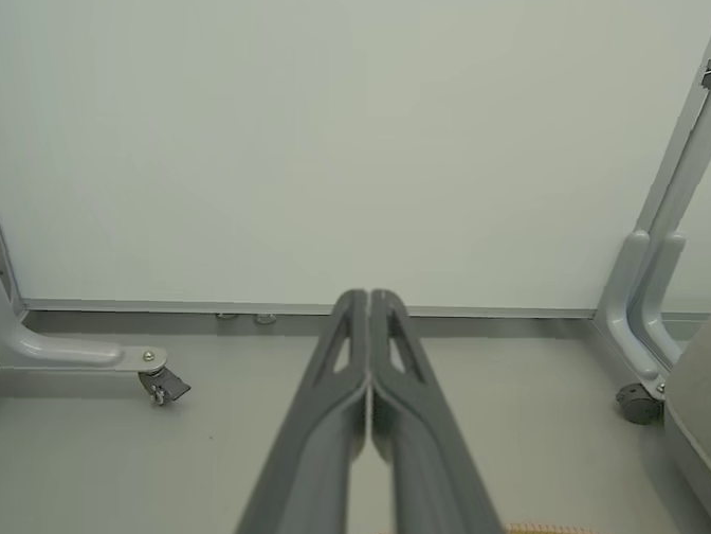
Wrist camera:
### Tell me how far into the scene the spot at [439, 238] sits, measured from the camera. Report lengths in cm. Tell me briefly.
The spot at [439, 238] is at a depth of 80.0 cm.

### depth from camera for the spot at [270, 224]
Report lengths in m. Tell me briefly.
The range from the camera to the spot at [270, 224] is 0.752 m.

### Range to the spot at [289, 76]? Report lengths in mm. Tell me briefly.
Measured from the camera, the spot at [289, 76] is 651 mm away.

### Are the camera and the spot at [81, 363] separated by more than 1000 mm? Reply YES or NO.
NO

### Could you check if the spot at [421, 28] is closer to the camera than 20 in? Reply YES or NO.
NO

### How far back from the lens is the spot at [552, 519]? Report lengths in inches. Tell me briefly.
The range from the camera to the spot at [552, 519] is 24.9 in.

